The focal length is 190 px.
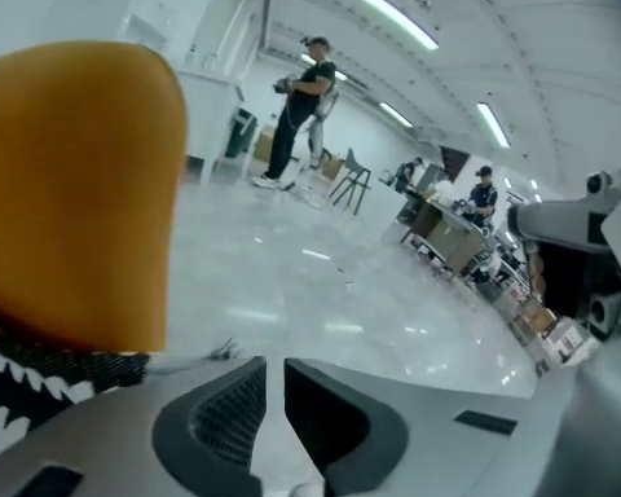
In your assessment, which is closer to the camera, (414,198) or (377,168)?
(414,198)

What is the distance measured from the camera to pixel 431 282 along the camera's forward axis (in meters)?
1.97

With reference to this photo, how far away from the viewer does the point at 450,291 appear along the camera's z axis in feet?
6.88

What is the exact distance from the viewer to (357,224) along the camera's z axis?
2590 millimetres

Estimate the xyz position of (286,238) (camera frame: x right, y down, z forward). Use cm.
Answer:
(-14.5, -6.1, 120.0)

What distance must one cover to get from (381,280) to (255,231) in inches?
36.55

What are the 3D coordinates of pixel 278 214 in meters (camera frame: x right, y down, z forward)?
(-0.242, -0.270, 1.504)

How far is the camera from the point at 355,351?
69.0cm

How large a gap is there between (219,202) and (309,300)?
871 millimetres

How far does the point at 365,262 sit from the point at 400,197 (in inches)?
74.94

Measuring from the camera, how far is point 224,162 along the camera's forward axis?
219.5 centimetres

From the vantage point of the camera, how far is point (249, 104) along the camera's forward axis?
432.7cm

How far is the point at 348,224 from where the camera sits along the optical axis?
2324mm

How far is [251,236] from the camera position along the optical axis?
102.4 centimetres

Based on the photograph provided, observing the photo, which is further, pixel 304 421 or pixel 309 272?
pixel 309 272

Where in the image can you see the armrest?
[40,179]

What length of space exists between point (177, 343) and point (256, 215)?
100.6cm

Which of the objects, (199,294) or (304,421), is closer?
(304,421)
